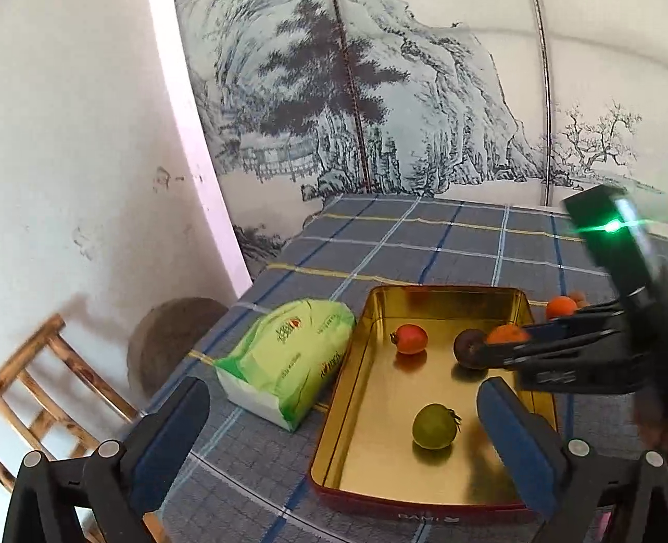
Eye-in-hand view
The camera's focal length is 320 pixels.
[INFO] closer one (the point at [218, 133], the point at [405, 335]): the point at [405, 335]
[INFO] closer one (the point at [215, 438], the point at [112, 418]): the point at [215, 438]
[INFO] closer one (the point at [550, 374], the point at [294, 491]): the point at [550, 374]
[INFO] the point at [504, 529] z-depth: 15.1 cm
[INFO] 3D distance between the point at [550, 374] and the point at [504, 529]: 13.4 cm
